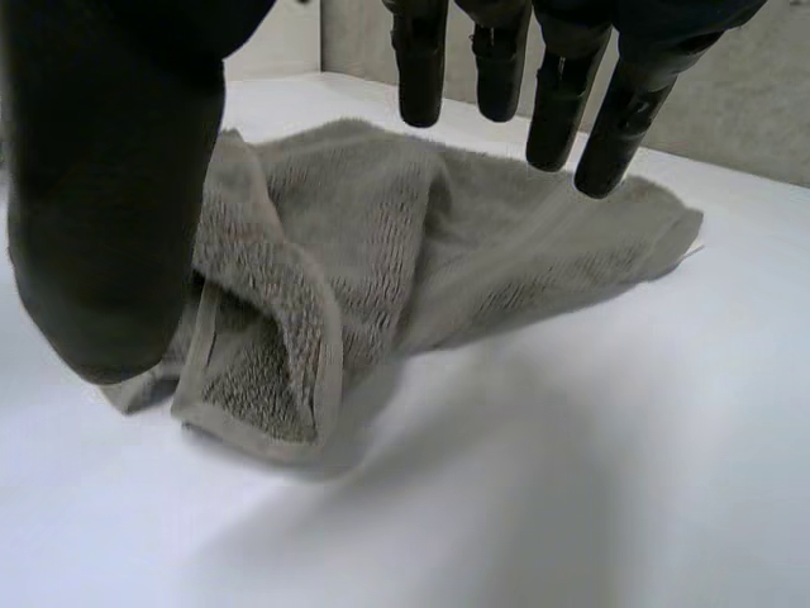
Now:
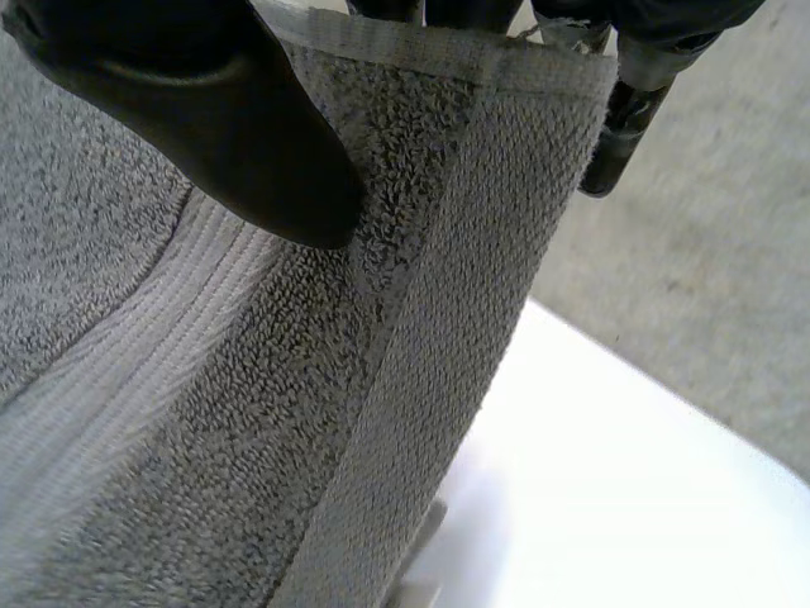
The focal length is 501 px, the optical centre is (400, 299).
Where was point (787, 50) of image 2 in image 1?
out of view
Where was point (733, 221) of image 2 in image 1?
out of view
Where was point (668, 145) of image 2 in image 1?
out of view
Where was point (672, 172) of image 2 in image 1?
out of view
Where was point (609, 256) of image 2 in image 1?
out of view
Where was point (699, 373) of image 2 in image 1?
out of view
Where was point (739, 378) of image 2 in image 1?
out of view
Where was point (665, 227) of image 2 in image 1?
out of view
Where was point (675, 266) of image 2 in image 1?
out of view
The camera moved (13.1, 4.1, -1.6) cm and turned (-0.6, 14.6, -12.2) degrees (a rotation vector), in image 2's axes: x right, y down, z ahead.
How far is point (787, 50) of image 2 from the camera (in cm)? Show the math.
Same point in image 1: out of view, so can't triangulate
Depth ≈ 48.2 cm
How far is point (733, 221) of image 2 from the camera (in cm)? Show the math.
Same point in image 1: out of view, so can't triangulate
Depth ≈ 53.9 cm
